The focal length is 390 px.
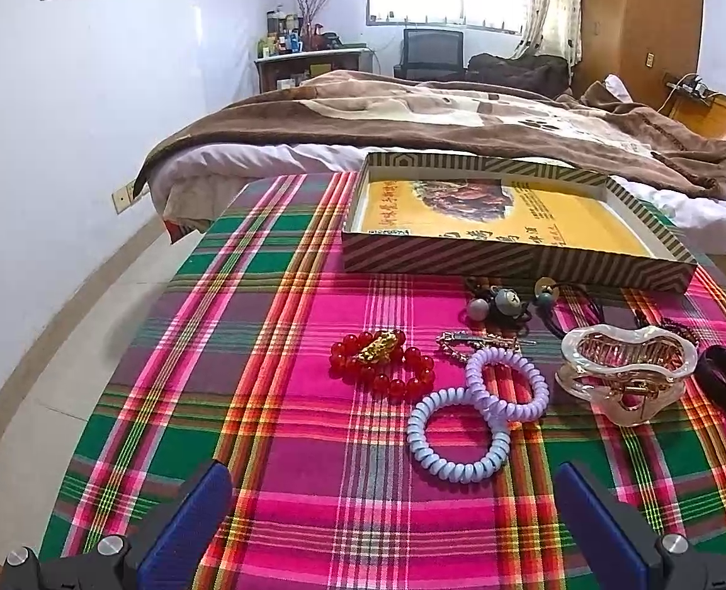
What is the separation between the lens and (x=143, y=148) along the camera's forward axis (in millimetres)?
1425

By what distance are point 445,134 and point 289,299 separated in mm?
743

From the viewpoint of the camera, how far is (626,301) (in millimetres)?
271

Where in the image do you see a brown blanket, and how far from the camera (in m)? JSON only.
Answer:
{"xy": [462, 116], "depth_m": 1.069}

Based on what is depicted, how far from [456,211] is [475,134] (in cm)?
60.6

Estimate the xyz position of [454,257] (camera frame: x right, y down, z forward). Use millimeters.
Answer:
(69, -30, 289)

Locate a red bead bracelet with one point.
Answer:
(383,361)

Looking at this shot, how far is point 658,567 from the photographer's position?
0.144ft

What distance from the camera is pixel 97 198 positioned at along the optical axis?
1.207 m

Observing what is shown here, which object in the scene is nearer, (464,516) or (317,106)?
(464,516)

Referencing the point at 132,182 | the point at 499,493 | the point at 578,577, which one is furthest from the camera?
the point at 132,182

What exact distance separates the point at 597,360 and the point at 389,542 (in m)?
0.156

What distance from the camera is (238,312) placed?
276 millimetres

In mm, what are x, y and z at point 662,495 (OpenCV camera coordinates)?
(157, 100, 137)

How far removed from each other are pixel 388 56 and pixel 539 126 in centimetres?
191.3

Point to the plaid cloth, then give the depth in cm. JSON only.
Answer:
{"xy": [336, 569], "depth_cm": 13.1}

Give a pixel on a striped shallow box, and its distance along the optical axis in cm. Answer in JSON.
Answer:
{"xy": [500, 270], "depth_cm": 29.3}

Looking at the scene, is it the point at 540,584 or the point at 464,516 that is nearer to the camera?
the point at 540,584

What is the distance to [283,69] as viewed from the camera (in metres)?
2.426

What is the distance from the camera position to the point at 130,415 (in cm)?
20.0

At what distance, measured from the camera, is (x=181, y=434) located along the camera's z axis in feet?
0.626
